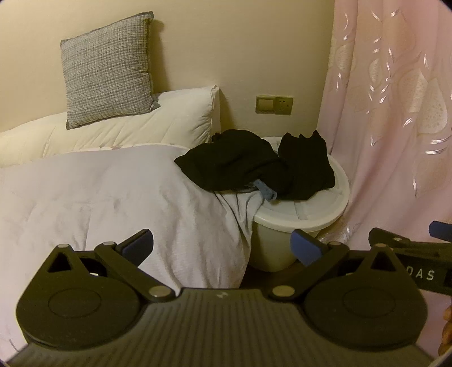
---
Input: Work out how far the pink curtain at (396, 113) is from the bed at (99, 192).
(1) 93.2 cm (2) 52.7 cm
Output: 1
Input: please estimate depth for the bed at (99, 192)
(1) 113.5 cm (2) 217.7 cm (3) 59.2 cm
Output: 3
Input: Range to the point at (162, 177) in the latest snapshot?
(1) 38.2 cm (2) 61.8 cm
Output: 2
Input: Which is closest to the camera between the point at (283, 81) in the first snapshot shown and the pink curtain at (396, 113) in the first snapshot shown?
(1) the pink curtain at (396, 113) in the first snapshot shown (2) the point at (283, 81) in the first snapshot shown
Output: 1
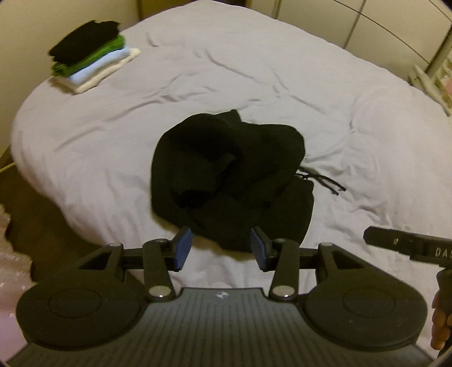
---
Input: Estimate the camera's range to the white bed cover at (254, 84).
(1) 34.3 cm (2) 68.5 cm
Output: 2
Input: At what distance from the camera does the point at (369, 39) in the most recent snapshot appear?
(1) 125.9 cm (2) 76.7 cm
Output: 1
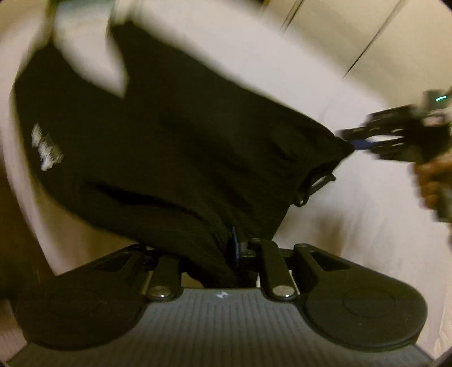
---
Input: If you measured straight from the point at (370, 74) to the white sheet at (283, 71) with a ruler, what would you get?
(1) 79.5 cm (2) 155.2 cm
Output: 2
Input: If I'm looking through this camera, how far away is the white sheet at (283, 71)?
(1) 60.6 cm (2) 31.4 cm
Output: 1
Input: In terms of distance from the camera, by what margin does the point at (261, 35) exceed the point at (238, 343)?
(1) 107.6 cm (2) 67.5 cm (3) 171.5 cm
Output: 2
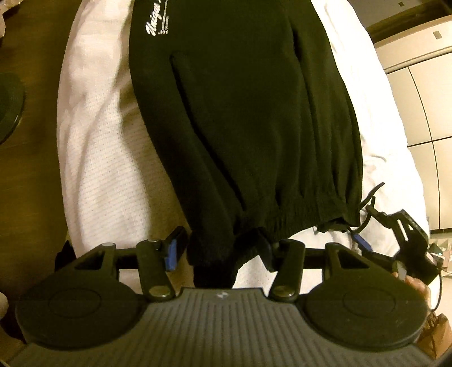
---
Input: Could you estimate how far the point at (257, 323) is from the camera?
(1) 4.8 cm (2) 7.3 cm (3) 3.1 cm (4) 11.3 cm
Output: 1
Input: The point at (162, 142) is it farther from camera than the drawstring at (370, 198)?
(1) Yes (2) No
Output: 2
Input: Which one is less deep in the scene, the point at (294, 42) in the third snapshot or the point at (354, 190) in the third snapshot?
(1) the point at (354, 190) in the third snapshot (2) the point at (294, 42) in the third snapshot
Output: 1
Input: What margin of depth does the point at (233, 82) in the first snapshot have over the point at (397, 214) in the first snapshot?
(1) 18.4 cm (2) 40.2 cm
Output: 2
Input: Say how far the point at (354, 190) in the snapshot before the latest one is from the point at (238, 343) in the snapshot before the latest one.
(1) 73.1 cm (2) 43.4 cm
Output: 2
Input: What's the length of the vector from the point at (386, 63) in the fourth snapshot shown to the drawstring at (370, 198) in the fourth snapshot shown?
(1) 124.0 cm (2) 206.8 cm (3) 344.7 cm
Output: 2
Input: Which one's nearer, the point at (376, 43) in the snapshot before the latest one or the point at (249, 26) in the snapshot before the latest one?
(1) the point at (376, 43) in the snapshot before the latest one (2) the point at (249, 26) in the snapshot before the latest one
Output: 2
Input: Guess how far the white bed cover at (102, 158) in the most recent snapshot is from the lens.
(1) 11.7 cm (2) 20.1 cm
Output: 1
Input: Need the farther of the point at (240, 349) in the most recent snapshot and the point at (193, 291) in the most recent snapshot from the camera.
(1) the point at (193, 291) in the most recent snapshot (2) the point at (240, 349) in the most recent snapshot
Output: 1
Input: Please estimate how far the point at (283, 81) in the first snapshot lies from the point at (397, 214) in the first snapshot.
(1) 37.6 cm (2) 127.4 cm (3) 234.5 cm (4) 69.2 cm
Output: 4
